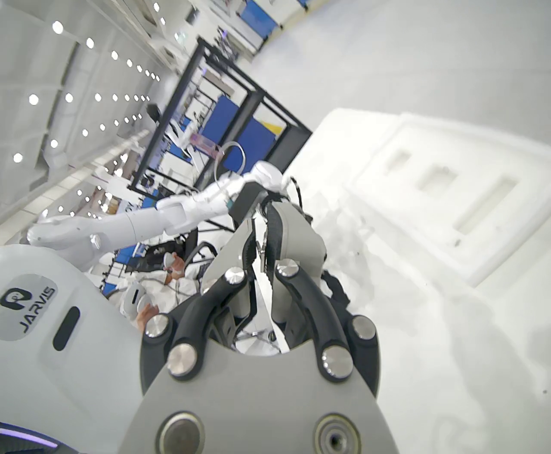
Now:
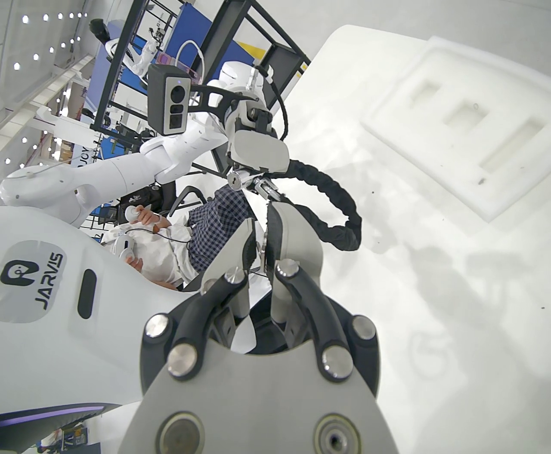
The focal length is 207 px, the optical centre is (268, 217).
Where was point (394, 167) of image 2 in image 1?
[376, 229]
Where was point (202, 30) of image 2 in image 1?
[234, 114]
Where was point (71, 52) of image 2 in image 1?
[132, 126]
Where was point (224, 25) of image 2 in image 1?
[245, 111]
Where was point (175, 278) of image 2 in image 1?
hidden
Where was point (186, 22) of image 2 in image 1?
[220, 106]
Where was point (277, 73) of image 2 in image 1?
[290, 146]
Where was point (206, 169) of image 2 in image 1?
[222, 227]
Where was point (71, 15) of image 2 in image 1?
[136, 97]
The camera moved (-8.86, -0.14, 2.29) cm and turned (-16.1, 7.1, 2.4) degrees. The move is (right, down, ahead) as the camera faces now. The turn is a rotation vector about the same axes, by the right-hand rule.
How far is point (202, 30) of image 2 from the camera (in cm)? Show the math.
In image 1: (234, 114)
Lens distortion: too large to triangulate
Depth by eye ≈ 161.1 cm
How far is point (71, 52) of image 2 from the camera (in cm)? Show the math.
In image 1: (132, 126)
Lens distortion: too large to triangulate
Depth by eye ≈ 405.3 cm
